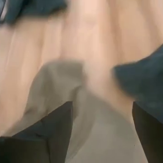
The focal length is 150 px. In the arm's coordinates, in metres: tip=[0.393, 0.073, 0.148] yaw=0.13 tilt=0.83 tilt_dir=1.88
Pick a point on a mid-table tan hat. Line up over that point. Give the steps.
Mid-table tan hat: pixel (60, 91)
Spot straight below the gripper: (113, 130)
Gap right in the image ≈ -0.081 m
Gap up in the image ≈ 0.060 m
Image right, in the arm's axes = (cos(yaw), sin(yaw)) = (cos(0.13), sin(0.13)) = (0.992, 0.130)
Image up, in the arm's axes = (-sin(yaw), cos(yaw)) = (-0.130, 0.992)
Move = gap right × image right + gap up × image up = -0.081 × (0.992, 0.130) + 0.060 × (-0.130, 0.992) = (-0.088, 0.049) m
Target = tip + move = (0.393, 0.073) + (-0.088, 0.049) = (0.305, 0.122) m
Distance to move = √((-0.088)² + 0.049²) = 0.101 m
Lined up to begin with (within 0.02 m)? 0.101 ≥ 0.02, so no
